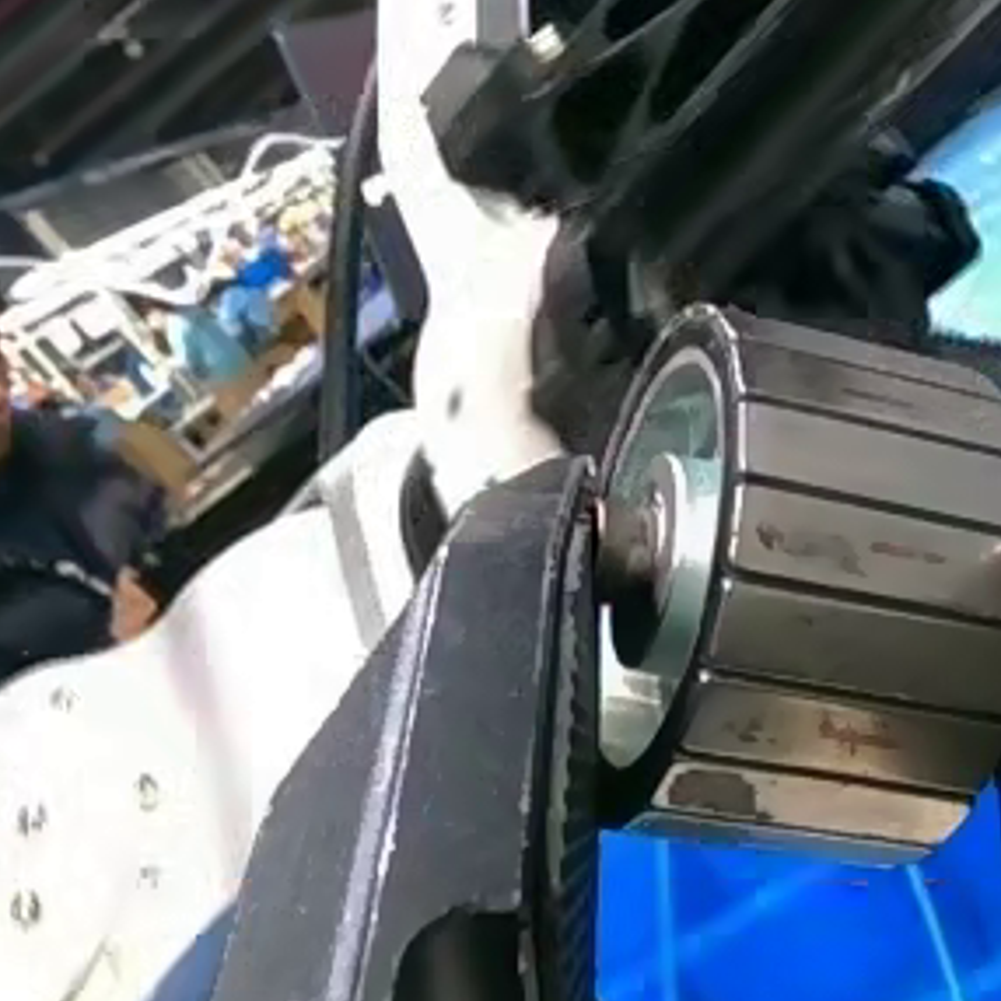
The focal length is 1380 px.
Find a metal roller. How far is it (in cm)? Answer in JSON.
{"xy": [820, 558], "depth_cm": 8.1}
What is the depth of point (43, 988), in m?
0.180
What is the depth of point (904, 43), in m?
0.092
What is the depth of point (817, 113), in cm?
9.7
